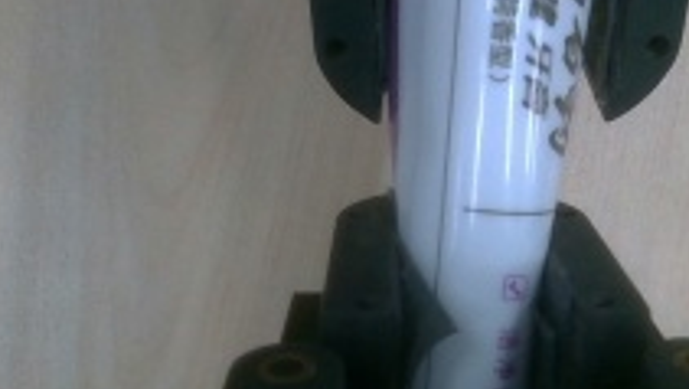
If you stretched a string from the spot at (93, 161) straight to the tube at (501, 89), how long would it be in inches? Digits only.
4.7
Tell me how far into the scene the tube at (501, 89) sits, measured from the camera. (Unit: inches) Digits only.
2.7
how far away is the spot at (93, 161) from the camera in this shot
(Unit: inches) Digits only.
6.5
